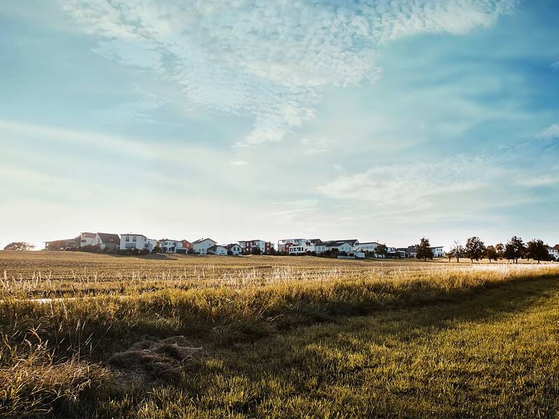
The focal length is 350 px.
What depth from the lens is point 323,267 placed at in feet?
135

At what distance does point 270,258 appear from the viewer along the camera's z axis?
73375 mm

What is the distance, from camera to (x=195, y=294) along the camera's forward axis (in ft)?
30.1

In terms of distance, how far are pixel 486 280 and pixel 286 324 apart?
13.2m

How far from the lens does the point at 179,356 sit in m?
5.79

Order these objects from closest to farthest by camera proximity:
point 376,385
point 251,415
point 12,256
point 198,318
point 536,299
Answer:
point 251,415
point 376,385
point 198,318
point 536,299
point 12,256

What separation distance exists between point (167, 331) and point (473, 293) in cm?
1307

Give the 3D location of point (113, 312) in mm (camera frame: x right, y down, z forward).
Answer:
(-3399, 2111, 7109)

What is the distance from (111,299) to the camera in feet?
26.6

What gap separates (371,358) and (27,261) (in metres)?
42.4

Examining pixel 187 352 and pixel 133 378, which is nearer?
pixel 133 378

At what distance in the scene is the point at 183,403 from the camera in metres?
4.36

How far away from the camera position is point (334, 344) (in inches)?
264

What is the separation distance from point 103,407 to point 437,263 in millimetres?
75690

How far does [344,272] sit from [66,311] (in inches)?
1032

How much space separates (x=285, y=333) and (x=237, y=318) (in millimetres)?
1126

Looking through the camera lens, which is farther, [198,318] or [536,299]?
[536,299]

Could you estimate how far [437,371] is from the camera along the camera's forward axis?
5422mm

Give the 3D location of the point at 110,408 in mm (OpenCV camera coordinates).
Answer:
(-2048, 2403, 4195)

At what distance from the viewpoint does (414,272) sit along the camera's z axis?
2155 centimetres

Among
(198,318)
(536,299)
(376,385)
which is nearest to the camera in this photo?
(376,385)

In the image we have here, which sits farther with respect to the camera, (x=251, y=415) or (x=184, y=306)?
(x=184, y=306)

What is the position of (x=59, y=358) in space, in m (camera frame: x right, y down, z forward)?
(-3.51, 2.39, 5.55)
